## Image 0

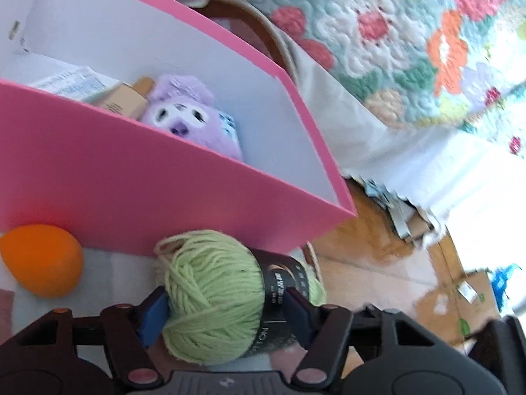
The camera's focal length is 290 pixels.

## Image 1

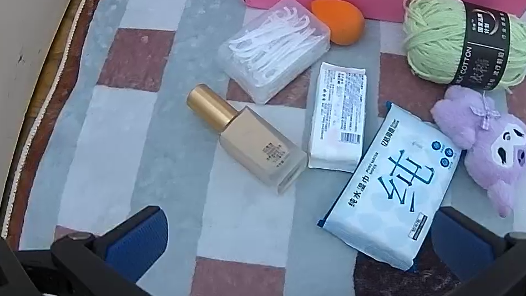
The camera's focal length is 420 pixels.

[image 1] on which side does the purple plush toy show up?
right

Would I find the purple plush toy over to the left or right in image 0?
left

